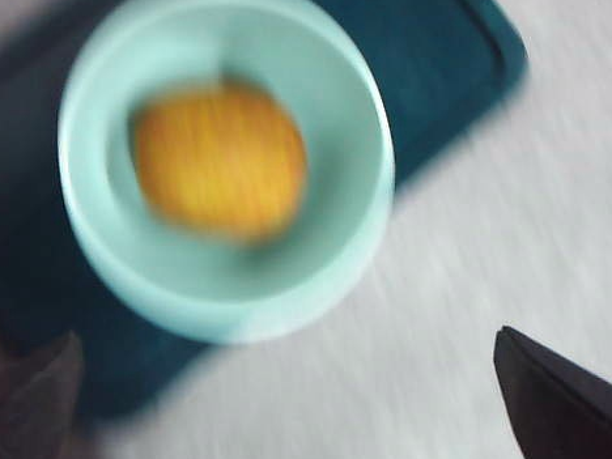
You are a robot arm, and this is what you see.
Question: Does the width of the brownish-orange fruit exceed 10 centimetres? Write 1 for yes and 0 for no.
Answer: 0

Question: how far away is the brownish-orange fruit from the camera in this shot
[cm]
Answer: 22.6 centimetres

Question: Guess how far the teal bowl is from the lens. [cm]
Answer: 24.0 centimetres

